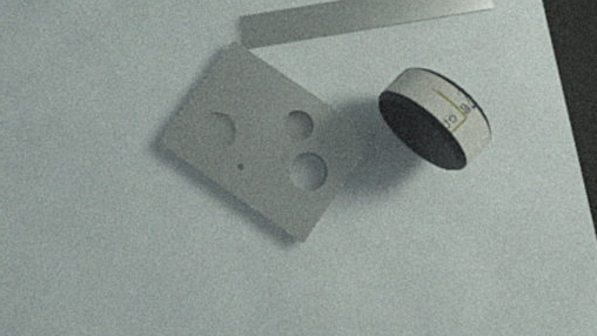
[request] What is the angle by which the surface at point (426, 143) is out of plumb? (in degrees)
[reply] 0
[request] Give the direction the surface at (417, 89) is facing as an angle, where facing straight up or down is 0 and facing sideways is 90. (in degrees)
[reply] 40
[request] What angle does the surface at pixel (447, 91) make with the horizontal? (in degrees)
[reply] 17
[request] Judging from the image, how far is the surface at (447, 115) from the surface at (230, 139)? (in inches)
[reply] 7
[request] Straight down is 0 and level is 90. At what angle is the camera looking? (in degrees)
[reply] 5
